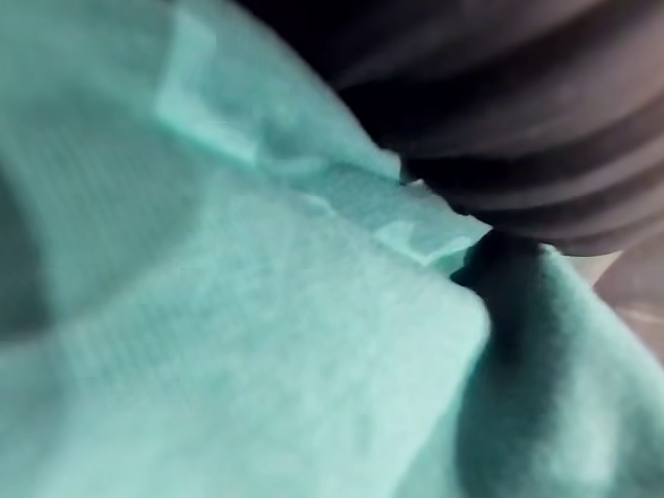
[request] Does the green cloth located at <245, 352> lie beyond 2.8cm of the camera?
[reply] Yes
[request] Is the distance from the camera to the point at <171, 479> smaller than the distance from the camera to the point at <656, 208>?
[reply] Yes
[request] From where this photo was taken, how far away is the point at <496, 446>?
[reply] 6.4cm
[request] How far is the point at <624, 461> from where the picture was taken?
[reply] 6.2cm
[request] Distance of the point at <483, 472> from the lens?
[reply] 6.2cm
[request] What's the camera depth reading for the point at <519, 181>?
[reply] 6.2cm
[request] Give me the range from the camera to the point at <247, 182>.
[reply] 6.1cm
